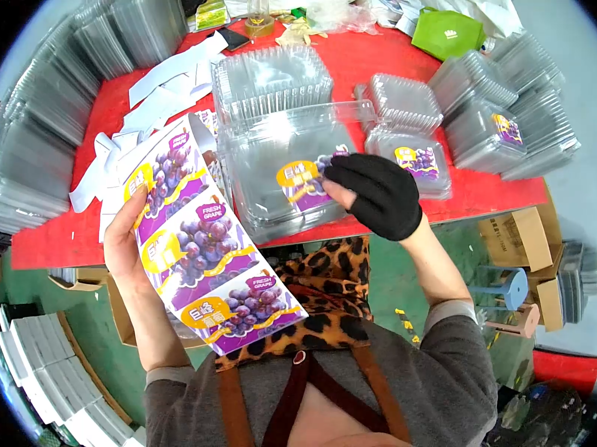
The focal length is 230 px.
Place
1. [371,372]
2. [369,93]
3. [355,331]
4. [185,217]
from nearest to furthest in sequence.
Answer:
[185,217] < [371,372] < [355,331] < [369,93]

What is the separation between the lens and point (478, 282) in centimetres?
142.4

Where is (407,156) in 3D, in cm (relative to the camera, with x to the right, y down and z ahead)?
(23.2, -14.5, 43.7)

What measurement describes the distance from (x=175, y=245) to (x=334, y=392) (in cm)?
19.7

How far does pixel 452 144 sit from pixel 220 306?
659mm

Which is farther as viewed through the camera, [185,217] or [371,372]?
[371,372]

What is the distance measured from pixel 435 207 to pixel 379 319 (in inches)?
46.28

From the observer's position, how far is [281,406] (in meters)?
0.161

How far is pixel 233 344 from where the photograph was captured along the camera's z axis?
20.4 centimetres

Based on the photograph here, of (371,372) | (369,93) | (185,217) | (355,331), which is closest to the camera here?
(185,217)

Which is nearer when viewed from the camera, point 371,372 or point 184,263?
point 184,263

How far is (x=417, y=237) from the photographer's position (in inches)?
11.62

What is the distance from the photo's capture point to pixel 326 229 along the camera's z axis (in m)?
0.461

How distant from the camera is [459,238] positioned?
153.6cm

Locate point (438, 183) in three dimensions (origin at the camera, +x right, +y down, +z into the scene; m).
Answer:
(0.312, -0.091, 0.436)

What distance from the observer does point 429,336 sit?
0.268m

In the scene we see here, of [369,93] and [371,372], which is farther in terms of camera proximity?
[369,93]

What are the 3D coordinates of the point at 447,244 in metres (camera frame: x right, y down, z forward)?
(1.118, 0.161, 1.458)

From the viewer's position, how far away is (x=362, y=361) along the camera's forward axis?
0.704 ft

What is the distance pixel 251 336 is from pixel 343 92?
60.3cm

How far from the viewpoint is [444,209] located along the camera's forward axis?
1.573 ft

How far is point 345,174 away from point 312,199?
0.154ft

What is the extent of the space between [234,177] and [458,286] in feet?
1.348
